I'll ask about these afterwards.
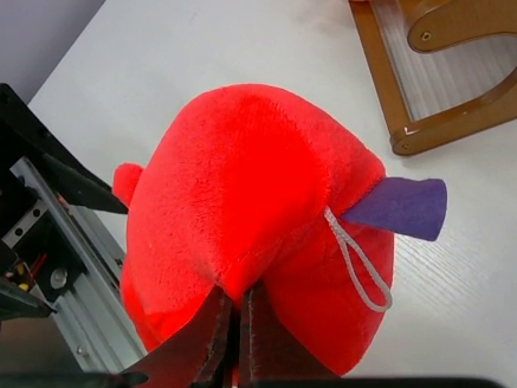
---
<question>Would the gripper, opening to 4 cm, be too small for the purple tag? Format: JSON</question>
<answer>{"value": false}</answer>
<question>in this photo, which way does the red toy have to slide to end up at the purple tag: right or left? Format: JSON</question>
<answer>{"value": "right"}</answer>
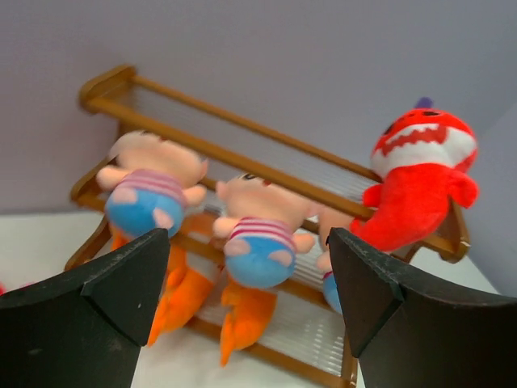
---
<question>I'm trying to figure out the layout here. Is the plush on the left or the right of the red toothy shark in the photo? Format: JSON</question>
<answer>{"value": "left"}</answer>
